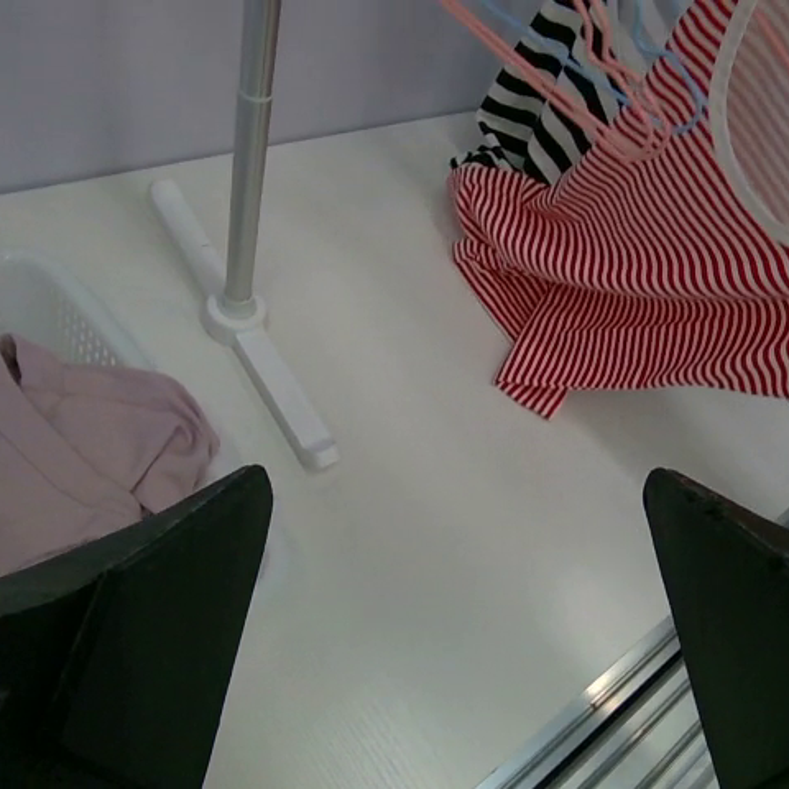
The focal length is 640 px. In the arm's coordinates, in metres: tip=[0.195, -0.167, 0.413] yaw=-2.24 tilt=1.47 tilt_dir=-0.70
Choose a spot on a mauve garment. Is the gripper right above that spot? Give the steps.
Mauve garment: pixel (61, 452)
Going straight down, the gripper lands at: (305, 724)
Gap right in the image: about -0.180 m
Gap up in the image: about 0.126 m
Image right, in the arm's axes = (cos(yaw), sin(yaw)) = (cos(-2.24), sin(-2.24)) = (-0.620, -0.784)
Image up, in the arm's axes = (-sin(yaw), cos(yaw)) = (0.784, -0.620)
Move = gap right * image right + gap up * image up = -0.180 * (-0.620, -0.784) + 0.126 * (0.784, -0.620) = (0.210, 0.063) m
Target = tip + move = (0.195, -0.167) + (0.210, 0.063) = (0.405, -0.104) m
Distance to move = sqrt(0.210^2 + 0.063^2) = 0.219 m
Lined up (within 0.02 m)? 0.219 >= 0.02, so no
